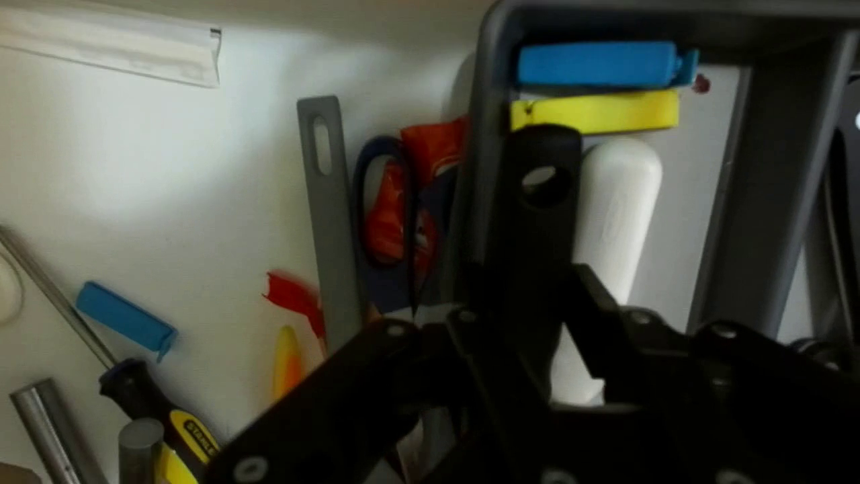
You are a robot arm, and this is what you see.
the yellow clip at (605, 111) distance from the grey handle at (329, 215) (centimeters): 13
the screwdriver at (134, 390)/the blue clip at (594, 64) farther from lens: screwdriver
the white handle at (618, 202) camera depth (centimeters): 18
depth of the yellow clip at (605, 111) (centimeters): 18
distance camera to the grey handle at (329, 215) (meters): 0.23
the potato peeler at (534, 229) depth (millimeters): 152
